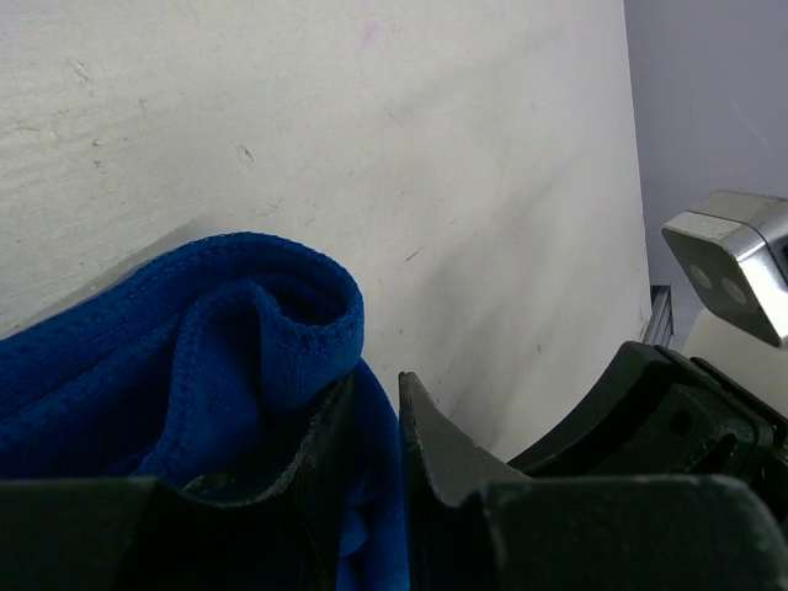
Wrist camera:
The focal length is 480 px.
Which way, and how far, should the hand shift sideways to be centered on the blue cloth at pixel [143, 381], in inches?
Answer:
Left 1.9 inches
